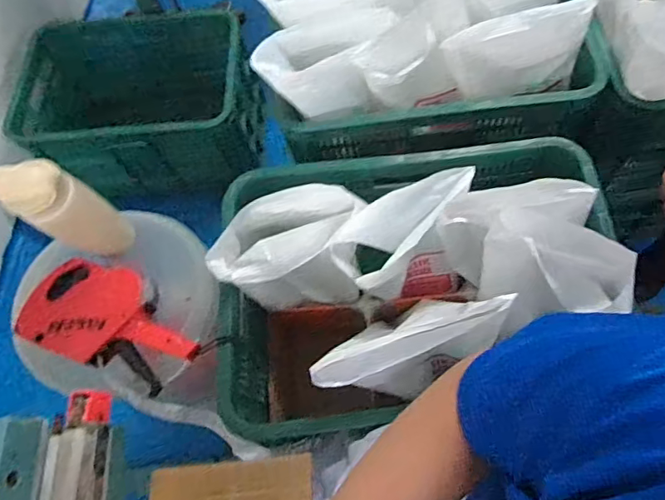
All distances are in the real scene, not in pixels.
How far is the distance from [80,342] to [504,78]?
2.346 feet

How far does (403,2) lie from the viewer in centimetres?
75.7

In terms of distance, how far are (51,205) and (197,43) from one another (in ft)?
3.72

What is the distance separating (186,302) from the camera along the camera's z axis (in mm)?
730

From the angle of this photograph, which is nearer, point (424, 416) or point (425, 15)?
point (424, 416)

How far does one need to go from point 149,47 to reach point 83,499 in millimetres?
1326

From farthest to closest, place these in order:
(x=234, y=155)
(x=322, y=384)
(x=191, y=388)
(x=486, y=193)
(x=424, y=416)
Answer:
(x=234, y=155)
(x=191, y=388)
(x=486, y=193)
(x=322, y=384)
(x=424, y=416)

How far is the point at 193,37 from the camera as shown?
5.131ft

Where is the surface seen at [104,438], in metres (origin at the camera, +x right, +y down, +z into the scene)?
(-0.216, 0.182, 0.530)

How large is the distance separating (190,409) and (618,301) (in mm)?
556

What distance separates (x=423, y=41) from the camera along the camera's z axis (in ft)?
2.45

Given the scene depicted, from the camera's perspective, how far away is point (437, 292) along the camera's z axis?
30.37 inches

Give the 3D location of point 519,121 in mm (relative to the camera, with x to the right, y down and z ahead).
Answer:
(313, -213, 800)

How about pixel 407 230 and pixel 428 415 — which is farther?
pixel 407 230

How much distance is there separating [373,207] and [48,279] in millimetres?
443

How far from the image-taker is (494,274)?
0.65 meters

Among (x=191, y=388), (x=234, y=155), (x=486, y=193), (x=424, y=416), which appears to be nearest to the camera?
(x=424, y=416)

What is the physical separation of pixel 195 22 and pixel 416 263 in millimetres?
1165

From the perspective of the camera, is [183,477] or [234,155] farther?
[234,155]

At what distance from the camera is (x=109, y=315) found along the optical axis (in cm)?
68.8

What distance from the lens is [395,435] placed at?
0.36m

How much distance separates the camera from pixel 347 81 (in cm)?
78.8

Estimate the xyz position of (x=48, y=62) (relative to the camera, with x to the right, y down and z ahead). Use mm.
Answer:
(-691, -465, 1334)
